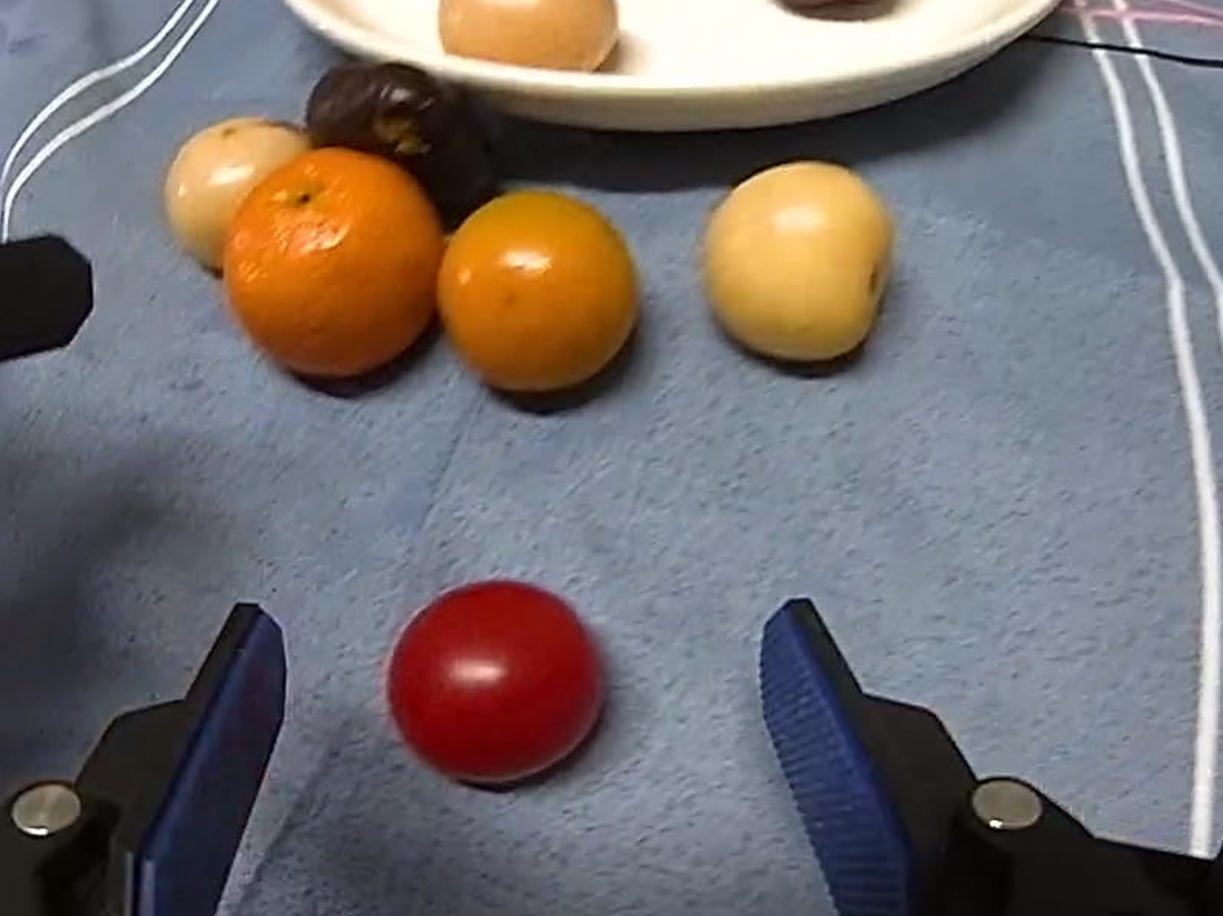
| range to the red tomato (inches) | 5 |
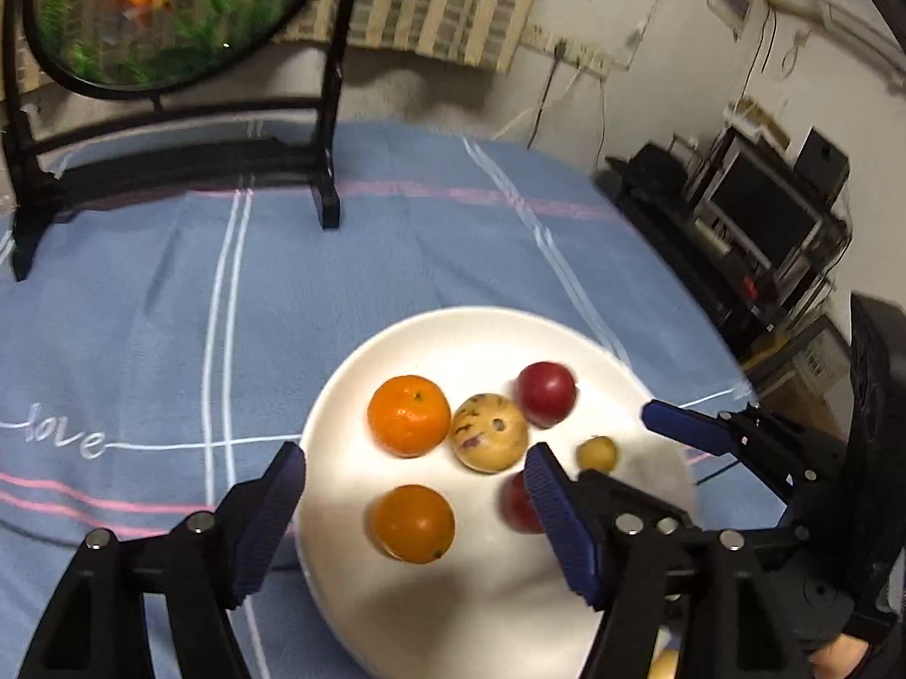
| range to the small yellow fruit located at (596, 454) (inches) | 8 |
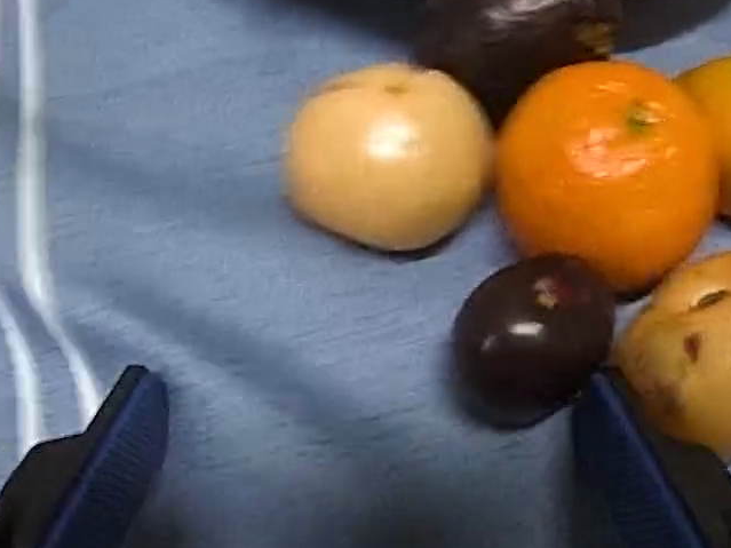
| range to the dark plum (inches) | 4 |
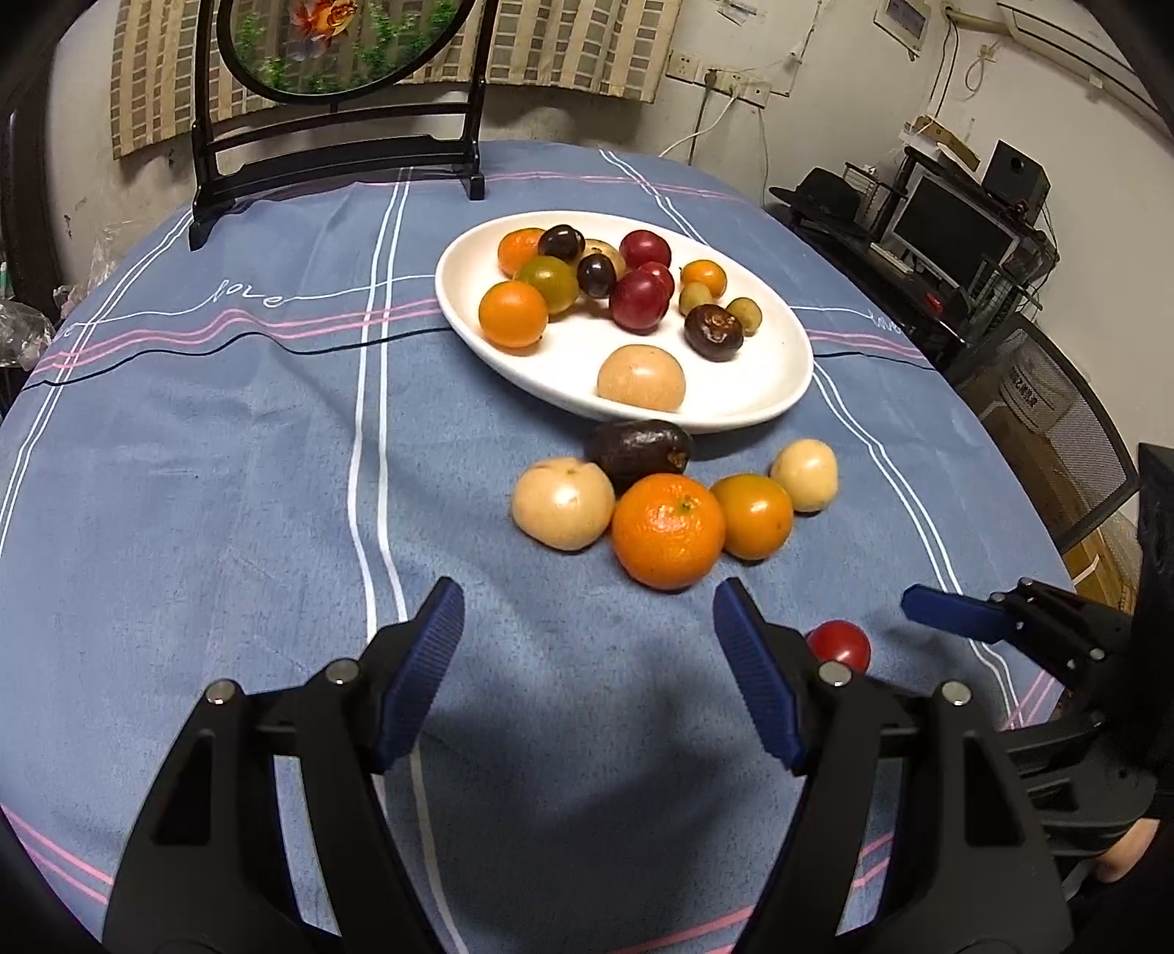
| range to the red tomato (inches) | 6 |
